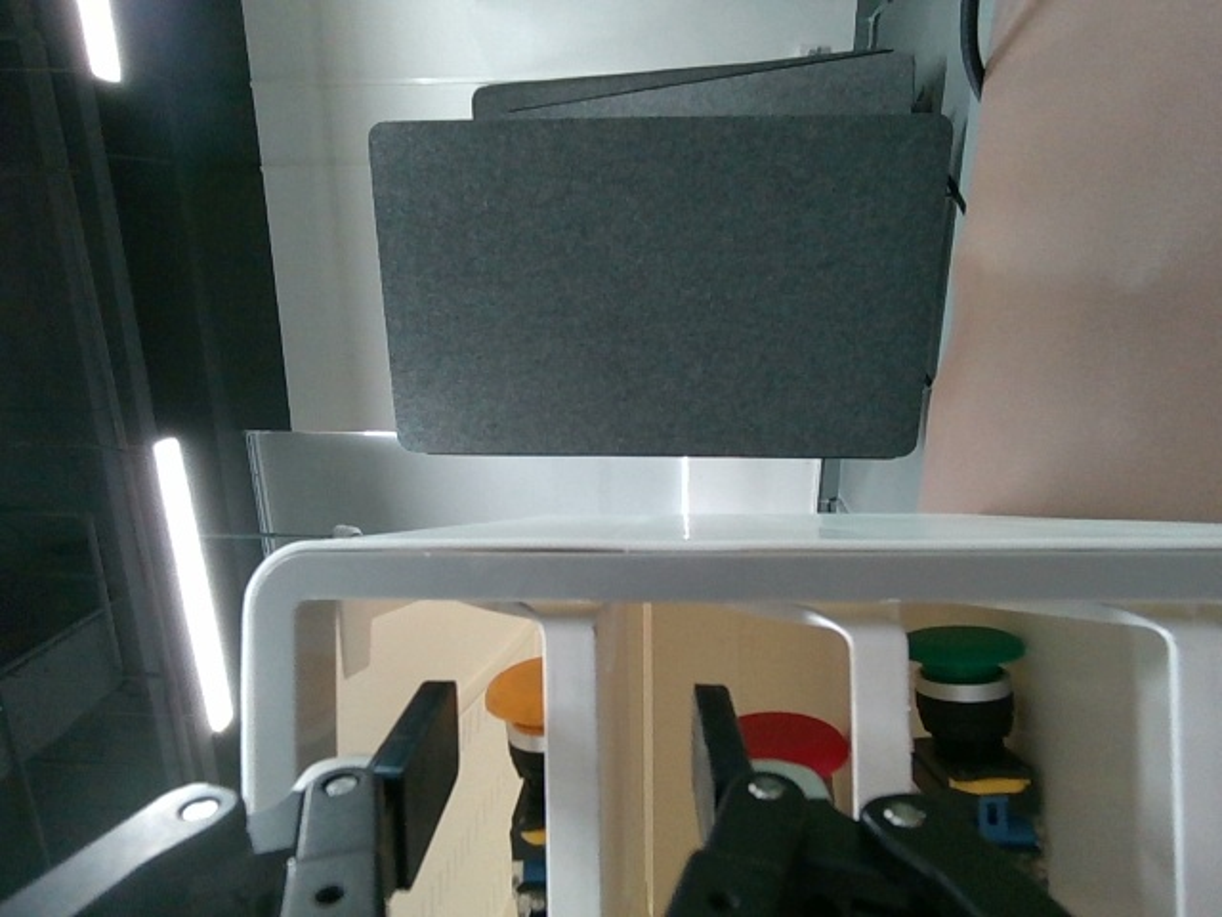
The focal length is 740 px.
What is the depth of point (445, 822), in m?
0.265
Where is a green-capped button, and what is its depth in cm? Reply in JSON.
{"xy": [951, 654], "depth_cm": 23.4}
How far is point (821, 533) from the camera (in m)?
0.181
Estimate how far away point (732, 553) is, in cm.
15.4
